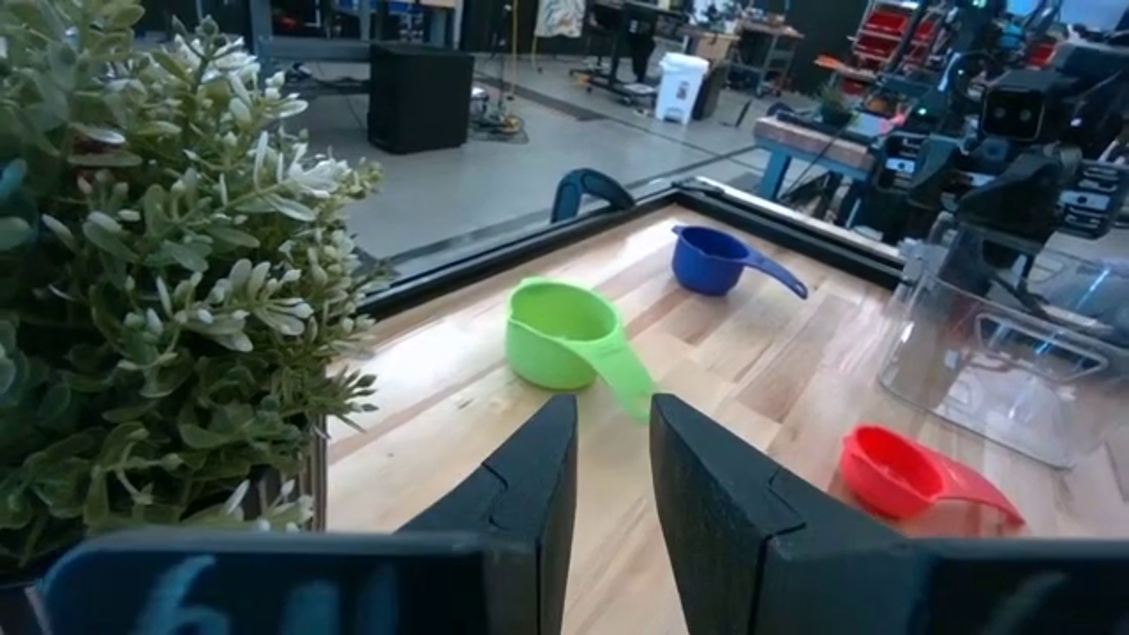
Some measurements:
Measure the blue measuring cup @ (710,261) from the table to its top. Its top is 4.4 cm up.
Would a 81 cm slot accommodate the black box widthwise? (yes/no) yes
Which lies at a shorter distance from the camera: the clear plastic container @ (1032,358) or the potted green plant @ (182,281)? The potted green plant, it seems.
